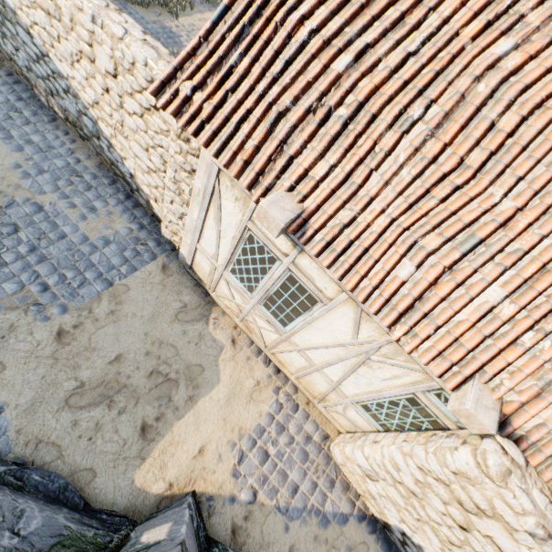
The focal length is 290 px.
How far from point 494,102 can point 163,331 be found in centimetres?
551

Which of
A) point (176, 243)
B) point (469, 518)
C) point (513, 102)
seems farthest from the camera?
point (176, 243)

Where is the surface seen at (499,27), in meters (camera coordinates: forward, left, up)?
(2.93, -2.21, 2.46)

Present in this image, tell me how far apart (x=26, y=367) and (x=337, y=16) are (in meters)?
6.11

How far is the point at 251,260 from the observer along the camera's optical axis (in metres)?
4.34

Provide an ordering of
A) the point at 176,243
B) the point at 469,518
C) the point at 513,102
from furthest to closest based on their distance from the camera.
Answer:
the point at 176,243
the point at 469,518
the point at 513,102

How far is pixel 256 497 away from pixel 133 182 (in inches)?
241

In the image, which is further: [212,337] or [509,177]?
[212,337]

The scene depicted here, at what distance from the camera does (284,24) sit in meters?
3.27

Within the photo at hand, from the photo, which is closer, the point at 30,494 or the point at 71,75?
the point at 30,494

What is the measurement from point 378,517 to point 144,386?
4583mm

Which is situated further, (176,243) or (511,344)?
(176,243)

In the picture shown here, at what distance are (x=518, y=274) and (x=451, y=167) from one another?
1295 mm

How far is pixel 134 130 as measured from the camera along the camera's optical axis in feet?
15.8

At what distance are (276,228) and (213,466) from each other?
153 inches

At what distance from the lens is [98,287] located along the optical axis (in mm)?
5103

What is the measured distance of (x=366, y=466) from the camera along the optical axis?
15.2ft

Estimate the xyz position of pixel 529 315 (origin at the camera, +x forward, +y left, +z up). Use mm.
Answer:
(3045, -2596, -401)

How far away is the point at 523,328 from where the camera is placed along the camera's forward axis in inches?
120

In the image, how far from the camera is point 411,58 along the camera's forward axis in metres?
3.12

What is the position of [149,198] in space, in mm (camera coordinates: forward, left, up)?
(5817, 2558, 1562)

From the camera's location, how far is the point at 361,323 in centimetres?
363

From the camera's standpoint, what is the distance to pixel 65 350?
450cm
